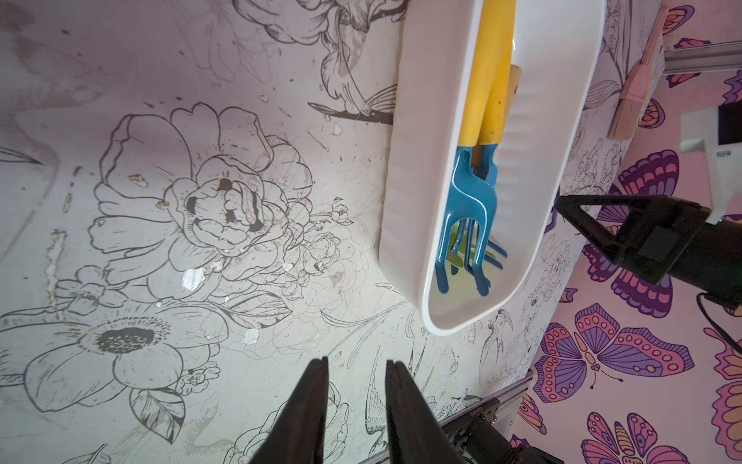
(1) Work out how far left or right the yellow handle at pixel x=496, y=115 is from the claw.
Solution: Right 109 millimeters
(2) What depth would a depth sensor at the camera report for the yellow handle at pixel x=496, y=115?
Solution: About 205 millimeters
